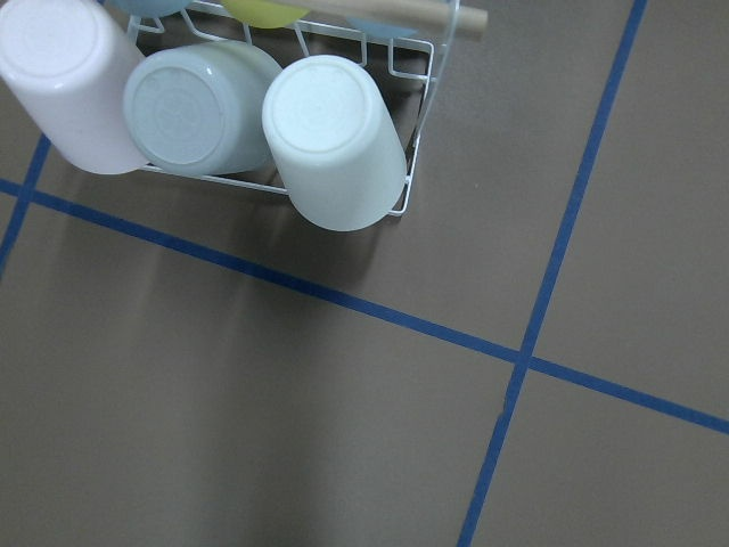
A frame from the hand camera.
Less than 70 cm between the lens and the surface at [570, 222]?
Yes.
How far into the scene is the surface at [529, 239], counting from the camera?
40.3 cm.
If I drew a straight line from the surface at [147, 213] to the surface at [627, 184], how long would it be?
36.8 cm.
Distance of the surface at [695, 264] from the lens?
40.4 cm.
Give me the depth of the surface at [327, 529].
39.6 cm.
